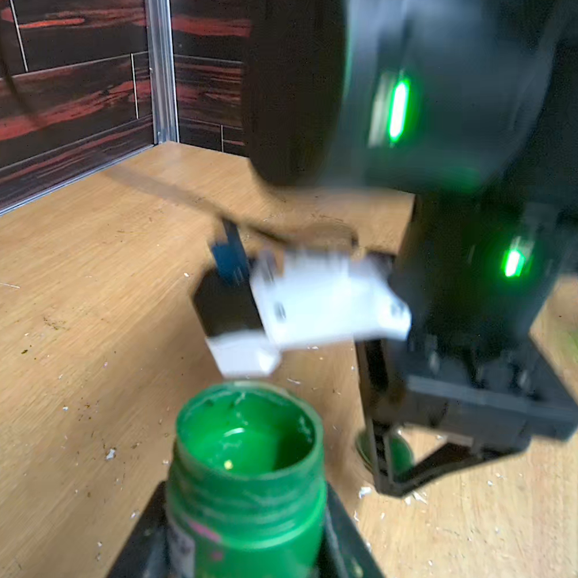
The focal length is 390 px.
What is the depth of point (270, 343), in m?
0.16
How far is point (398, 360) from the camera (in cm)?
14.7
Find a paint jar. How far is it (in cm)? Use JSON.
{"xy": [247, 478], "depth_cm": 6.1}
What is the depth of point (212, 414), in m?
0.08
